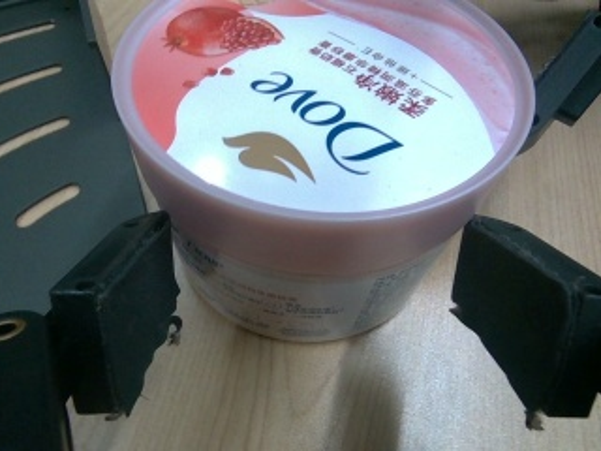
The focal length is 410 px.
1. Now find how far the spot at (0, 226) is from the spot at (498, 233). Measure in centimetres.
Estimated: 16.2 centimeters.
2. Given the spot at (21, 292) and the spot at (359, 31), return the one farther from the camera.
The spot at (21, 292) is farther.
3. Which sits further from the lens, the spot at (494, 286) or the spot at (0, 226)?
The spot at (0, 226), it's more distant.
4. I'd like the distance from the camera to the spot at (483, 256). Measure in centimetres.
Looks like 8.2 centimeters.
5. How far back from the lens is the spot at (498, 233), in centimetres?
Depth: 8.0 centimeters.
